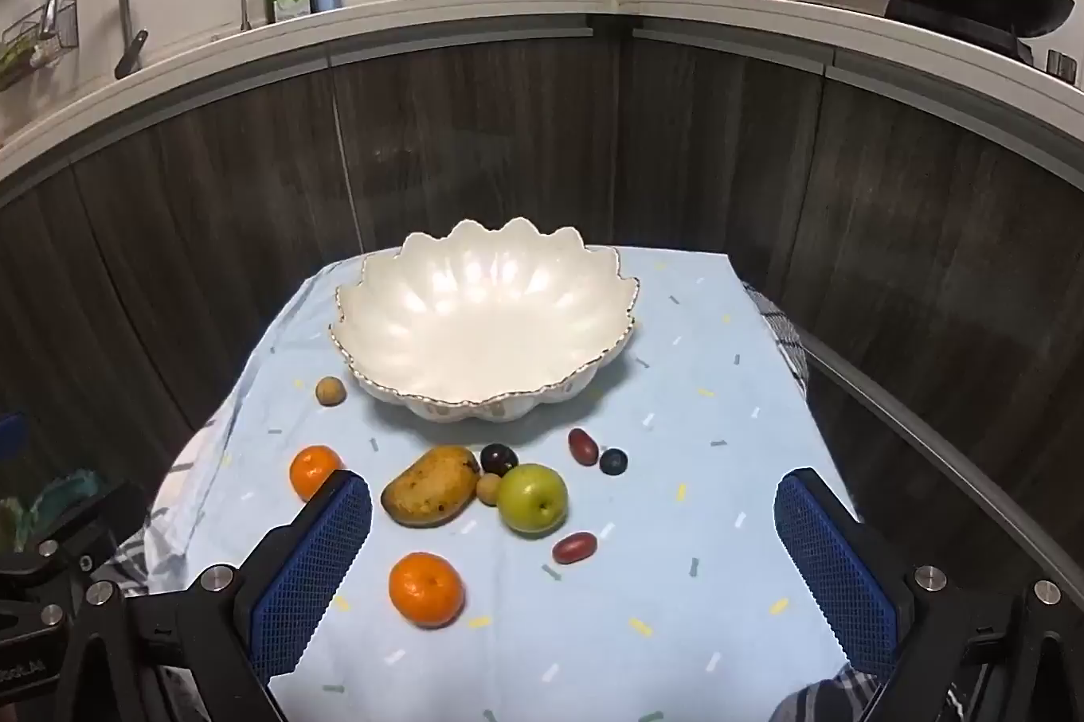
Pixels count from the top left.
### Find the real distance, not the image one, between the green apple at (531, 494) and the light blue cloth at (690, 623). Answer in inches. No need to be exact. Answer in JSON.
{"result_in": 5}

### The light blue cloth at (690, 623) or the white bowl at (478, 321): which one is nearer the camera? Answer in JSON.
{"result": "light blue cloth"}

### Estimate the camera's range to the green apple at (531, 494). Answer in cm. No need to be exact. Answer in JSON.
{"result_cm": 30}

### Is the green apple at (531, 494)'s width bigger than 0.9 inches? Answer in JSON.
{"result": true}

